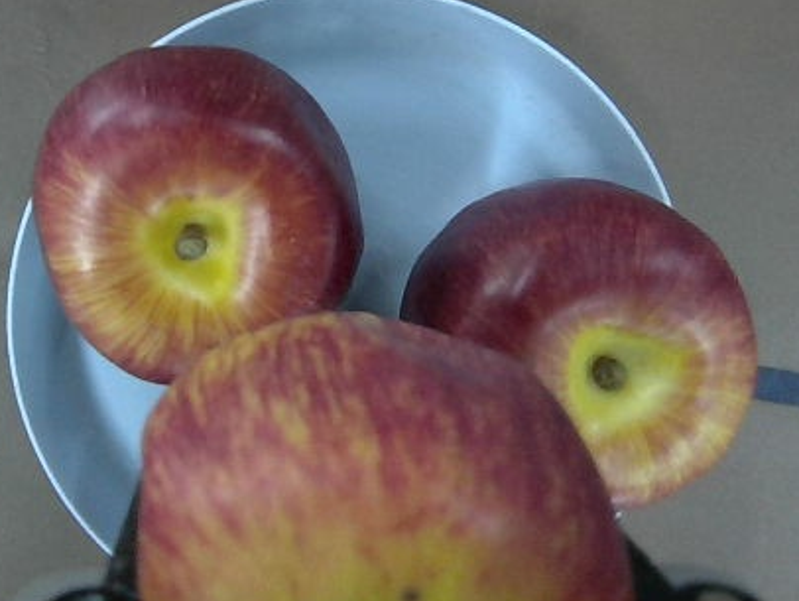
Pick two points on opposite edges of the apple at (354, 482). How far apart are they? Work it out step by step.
Actual size ≈ 6.3 cm
Endpoints: (142, 482), (601, 482)
Size in pixels = 601 - 142 = 459 px
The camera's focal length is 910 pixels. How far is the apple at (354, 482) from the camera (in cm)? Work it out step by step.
Distance from the camera = focal length * actual size / size in pixels = 910 * 6.3 / 459 = 12.5 cm
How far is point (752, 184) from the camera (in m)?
0.260
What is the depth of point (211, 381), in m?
0.130
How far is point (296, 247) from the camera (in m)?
0.192
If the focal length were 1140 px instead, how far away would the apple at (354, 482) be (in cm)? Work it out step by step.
Distance from the camera = focal length * actual size / size in pixels = 1140 * 6.3 / 459 = 15.6 cm
